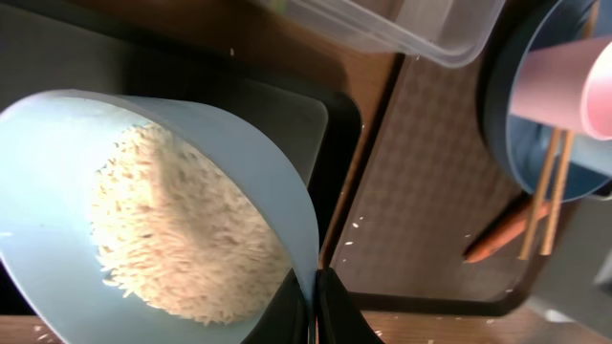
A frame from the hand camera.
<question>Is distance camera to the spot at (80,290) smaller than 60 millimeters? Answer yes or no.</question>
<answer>no</answer>
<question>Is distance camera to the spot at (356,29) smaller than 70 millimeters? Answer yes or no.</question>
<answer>no</answer>
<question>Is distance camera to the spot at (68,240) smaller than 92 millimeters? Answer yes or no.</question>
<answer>no</answer>
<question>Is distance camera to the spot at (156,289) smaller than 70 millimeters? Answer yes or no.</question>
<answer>no</answer>
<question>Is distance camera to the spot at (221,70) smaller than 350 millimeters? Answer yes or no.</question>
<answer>yes</answer>
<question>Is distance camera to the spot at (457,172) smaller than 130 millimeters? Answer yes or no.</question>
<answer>no</answer>
